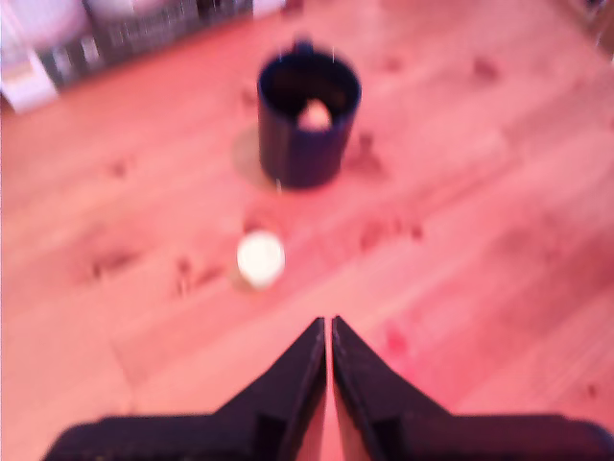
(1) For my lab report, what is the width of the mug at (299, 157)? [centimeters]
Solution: about 7.5 centimetres
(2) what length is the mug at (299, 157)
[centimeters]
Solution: about 12.0 centimetres
